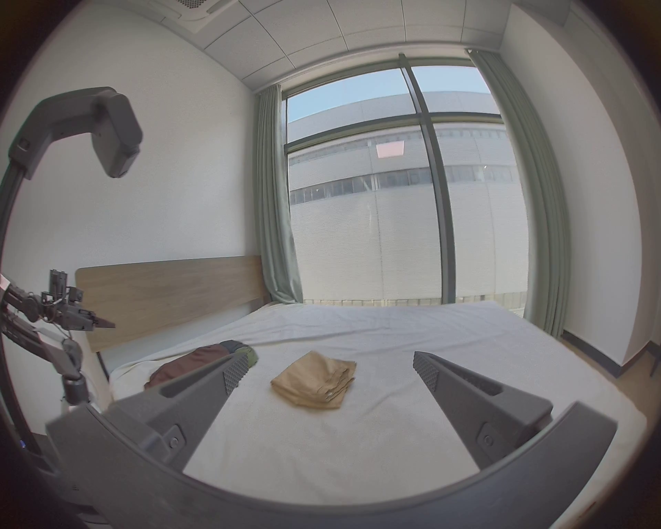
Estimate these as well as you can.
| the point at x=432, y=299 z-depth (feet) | 5 |
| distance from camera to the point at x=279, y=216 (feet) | 5 |
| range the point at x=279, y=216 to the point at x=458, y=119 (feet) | 6 |
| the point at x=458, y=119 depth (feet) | 4 |
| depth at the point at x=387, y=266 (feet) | 5 |
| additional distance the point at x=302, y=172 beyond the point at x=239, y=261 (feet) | 1 |
